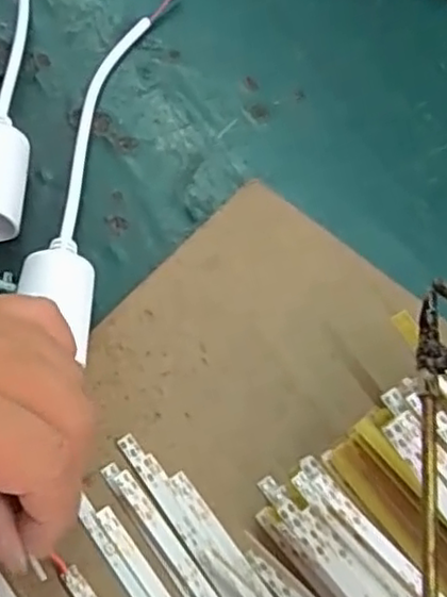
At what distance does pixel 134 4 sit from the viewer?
354mm

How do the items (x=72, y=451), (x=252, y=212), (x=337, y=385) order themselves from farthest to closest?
(x=252, y=212) > (x=337, y=385) > (x=72, y=451)

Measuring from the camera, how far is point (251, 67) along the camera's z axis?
0.346m

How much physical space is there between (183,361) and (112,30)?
0.575ft

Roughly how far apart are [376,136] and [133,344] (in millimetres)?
150

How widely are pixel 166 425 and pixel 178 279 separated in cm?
6.1

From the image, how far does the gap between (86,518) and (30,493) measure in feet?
0.204

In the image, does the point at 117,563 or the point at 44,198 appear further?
the point at 44,198

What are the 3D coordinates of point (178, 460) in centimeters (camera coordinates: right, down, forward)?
(-1.7, 6.1, 26.9)

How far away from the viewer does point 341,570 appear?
0.765 ft

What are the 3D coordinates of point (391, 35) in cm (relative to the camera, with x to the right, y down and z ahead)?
(8.3, -13.1, 35.9)

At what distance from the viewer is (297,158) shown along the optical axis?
0.327 metres

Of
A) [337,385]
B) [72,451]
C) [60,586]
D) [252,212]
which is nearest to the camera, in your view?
[72,451]

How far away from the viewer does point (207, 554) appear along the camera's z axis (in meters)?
0.252

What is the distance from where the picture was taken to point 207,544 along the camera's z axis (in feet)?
0.833

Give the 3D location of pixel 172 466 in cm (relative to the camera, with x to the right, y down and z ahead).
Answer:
(-1.9, 6.3, 26.9)

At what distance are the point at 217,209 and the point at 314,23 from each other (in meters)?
0.119

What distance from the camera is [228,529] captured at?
25.9cm

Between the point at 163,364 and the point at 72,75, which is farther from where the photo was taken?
the point at 72,75

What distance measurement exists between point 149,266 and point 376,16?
181 mm

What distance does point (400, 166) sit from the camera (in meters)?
0.328

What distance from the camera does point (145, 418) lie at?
27.4 cm
